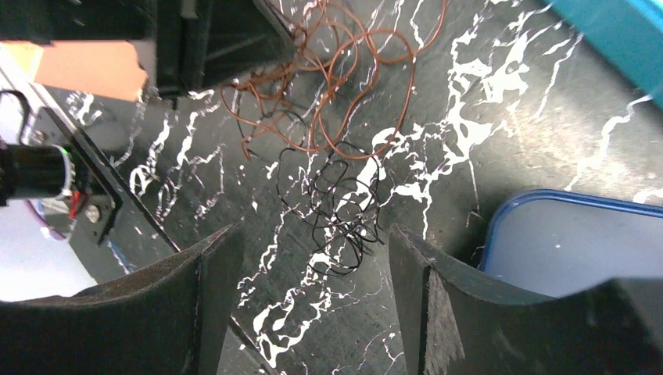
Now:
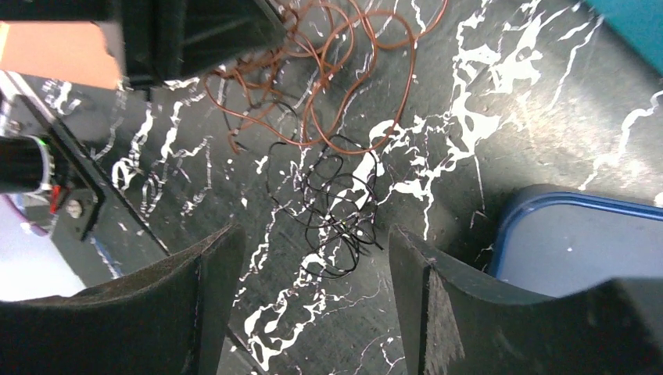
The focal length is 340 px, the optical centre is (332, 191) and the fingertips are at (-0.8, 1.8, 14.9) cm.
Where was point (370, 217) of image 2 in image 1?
[372, 218]
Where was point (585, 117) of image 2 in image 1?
[569, 124]
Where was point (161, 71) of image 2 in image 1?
[186, 83]
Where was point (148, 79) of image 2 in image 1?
[175, 89]
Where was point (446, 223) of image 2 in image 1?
[443, 223]
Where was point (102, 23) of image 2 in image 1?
[137, 42]
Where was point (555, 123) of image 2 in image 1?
[542, 130]
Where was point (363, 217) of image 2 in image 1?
[366, 218]
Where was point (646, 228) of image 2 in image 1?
[628, 225]
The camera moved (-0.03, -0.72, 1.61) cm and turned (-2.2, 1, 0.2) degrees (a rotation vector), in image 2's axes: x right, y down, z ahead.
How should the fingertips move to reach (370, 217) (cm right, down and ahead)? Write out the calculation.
Match in image 1: (372, 218)
Lens distortion: small
Corrected for the turn = (372, 218) rotated by (2.2, -1, -0.2) degrees = (366, 205)
Shift in y = 205 - 217 = -12 px
Pixels from centre = 205 - 191 = 14 px
Depth = (focal length * move down - pixels from centre * move ahead) / shift = (340 * (-0.72) - 14 * 1.61) / (-12) = (-244.8 - 22.54) / (-12) = -267.34 / (-12) = 22.3 cm
Right of the camera = (x - centre x) * depth / focal length = (370 - 332) * 22.3 / 340 = 2.5 cm
Down from the camera = (y - centre y) * depth / focal length = (217 - 191) * 22.3 / 340 = 1.7 cm
From the fingertips = (right, down, depth) - fingertips = (2.5, 1.7, 22.3) - (-0.8, 1.8, 14.9) = (3.3, -0.1, 7.4) cm
Between the fingers? no
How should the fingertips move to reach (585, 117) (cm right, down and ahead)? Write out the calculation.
Match in image 1: (569, 124)
Lens distortion: small
Corrected for the turn = (569, 124) rotated by (2.2, -1, -0.2) degrees = (562, 110)
Shift in x = 562 - 585 = -23 px
Pixels from centre = 562 - 332 = 230 px
Depth = (focal length * move right - pixels from centre * move ahead) / shift = (340 * (-0.03) - 230 * 1.61) / (-23) = (-10.2 - 370.3) / (-23) = -380.5 / (-23) = 16.5 cm
Right of the camera ≈ 12.5 cm
Down from the camera ≈ -3.6 cm
From the fingertips = (right, down, depth) - fingertips = (12.5, -3.6, 16.5) - (-0.8, 1.8, 14.9) = (13.3, -5.4, 1.6) cm
Between the fingers? no
